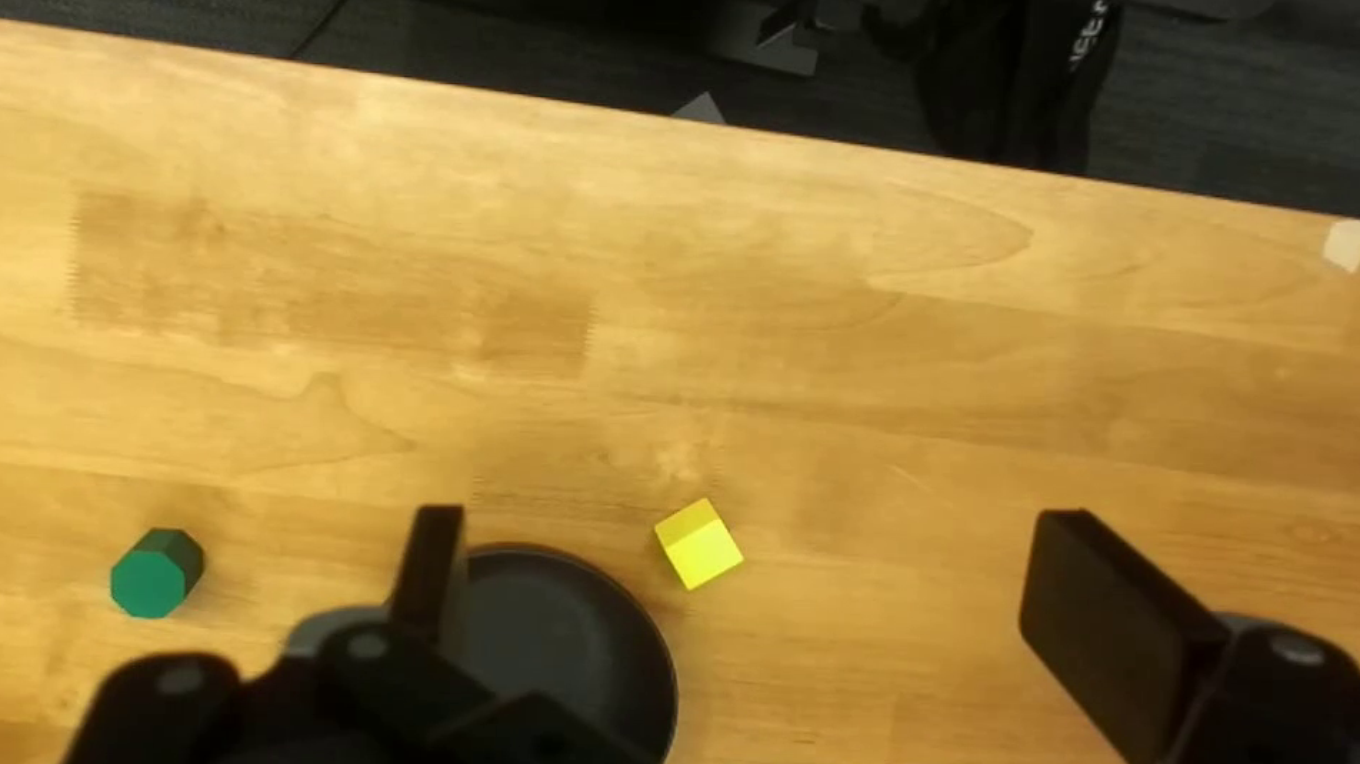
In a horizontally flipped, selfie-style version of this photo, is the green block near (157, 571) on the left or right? right
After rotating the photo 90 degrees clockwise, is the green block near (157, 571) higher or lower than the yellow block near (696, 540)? higher
